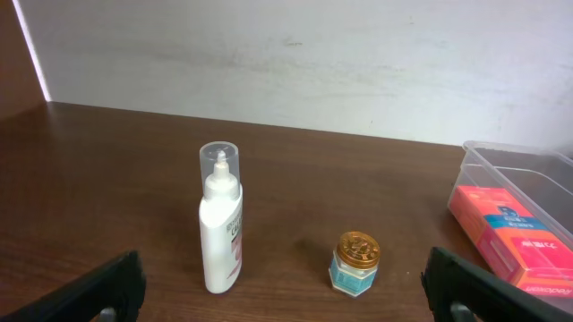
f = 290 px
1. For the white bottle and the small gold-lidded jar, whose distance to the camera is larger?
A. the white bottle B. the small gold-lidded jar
B
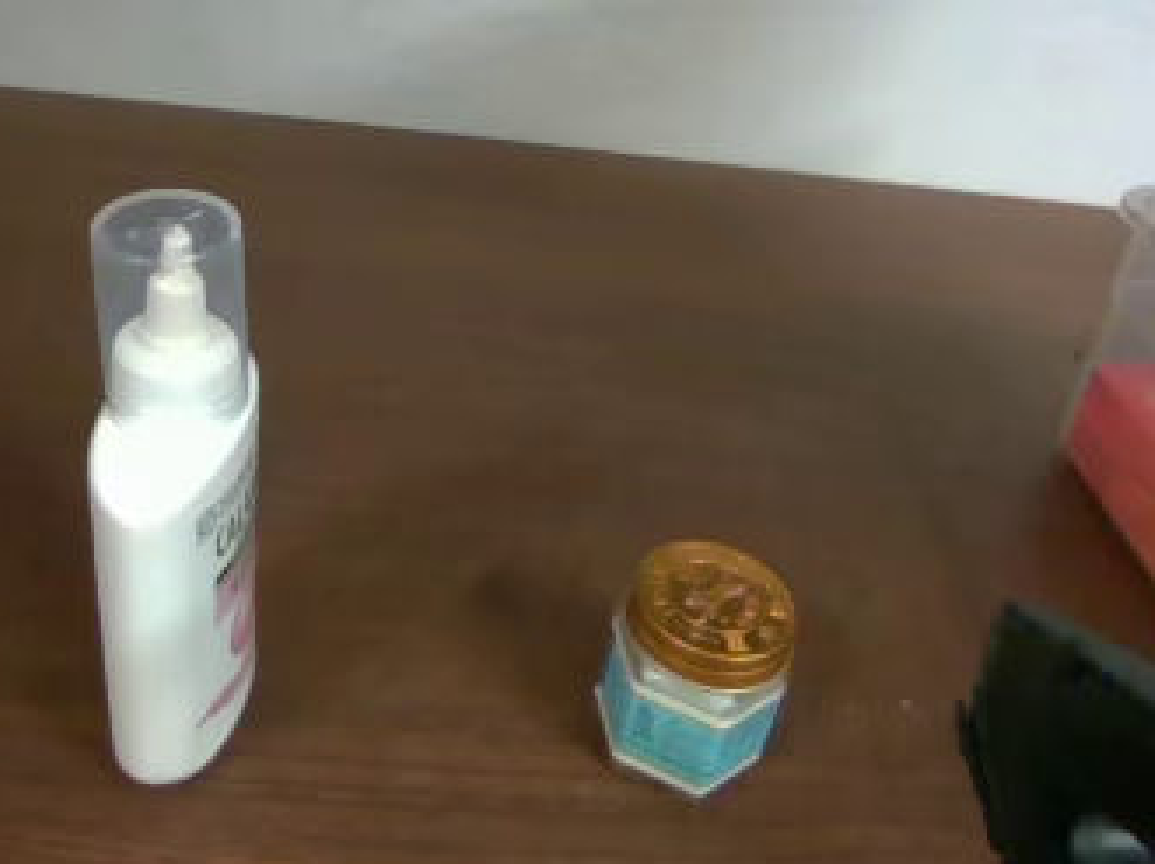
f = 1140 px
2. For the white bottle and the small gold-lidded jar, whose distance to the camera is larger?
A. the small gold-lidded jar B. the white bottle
A
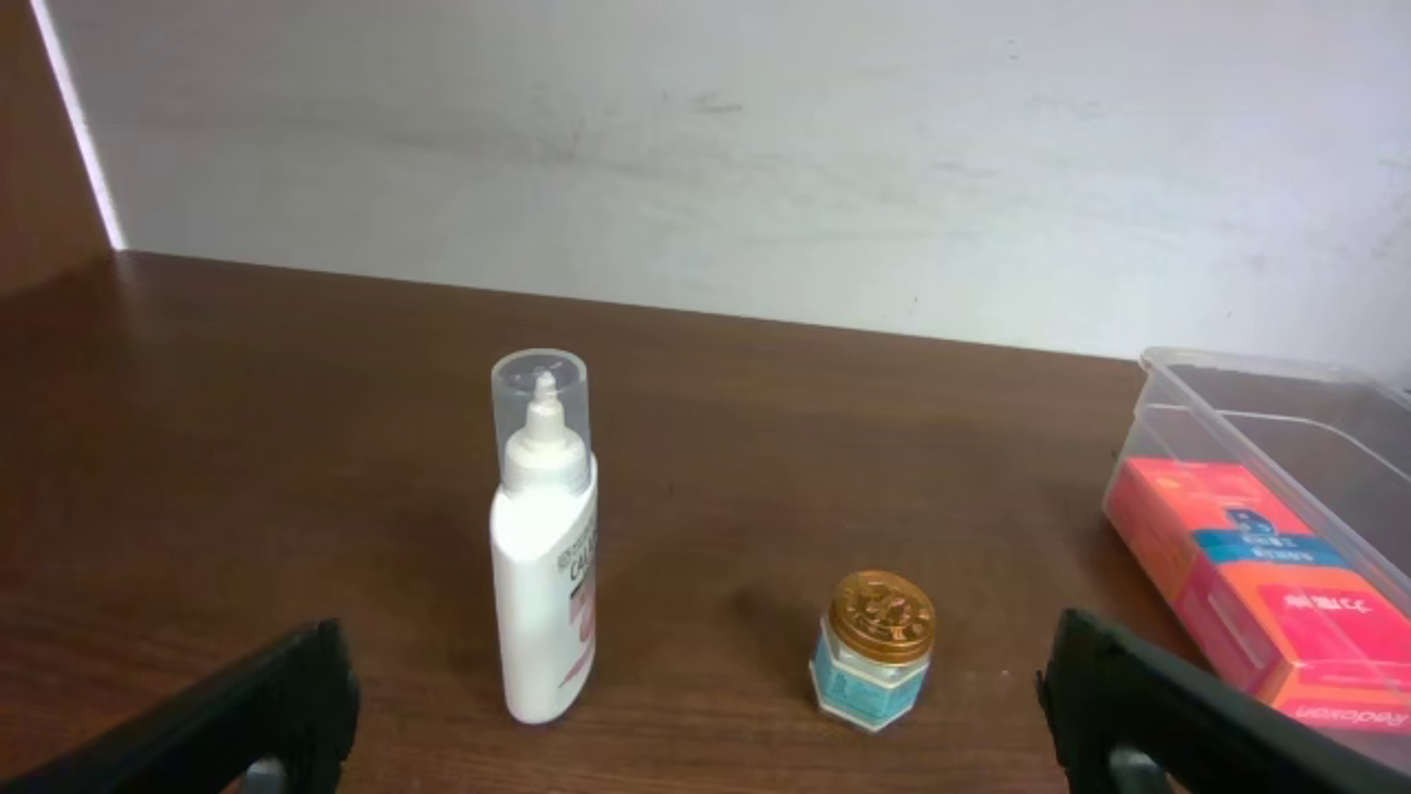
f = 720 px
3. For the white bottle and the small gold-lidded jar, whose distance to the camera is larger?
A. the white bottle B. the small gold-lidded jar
B
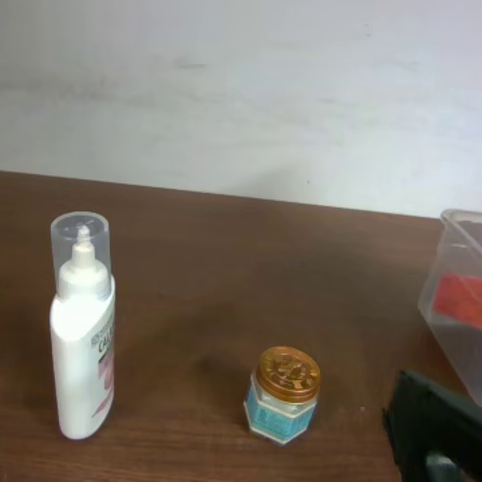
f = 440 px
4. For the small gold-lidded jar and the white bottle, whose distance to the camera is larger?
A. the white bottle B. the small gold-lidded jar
B
